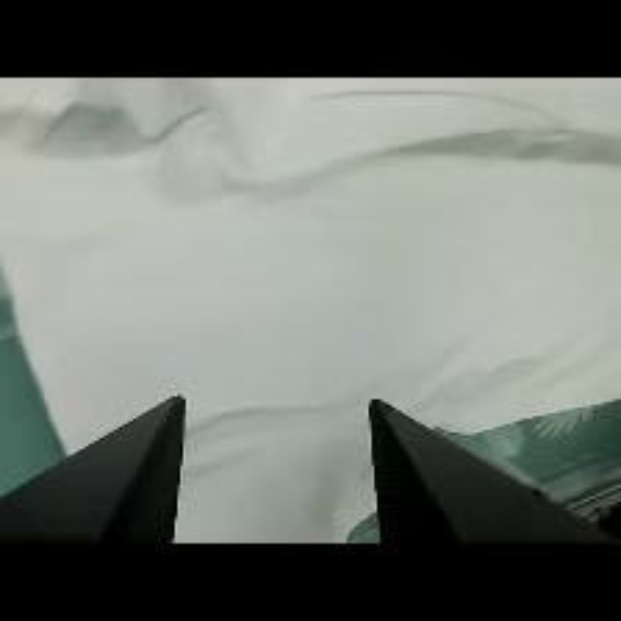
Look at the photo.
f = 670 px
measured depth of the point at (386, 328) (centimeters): 36.9
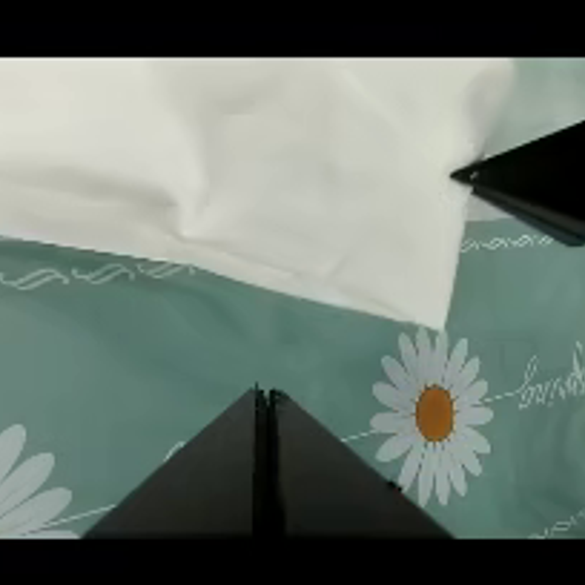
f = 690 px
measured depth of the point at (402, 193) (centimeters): 46.4
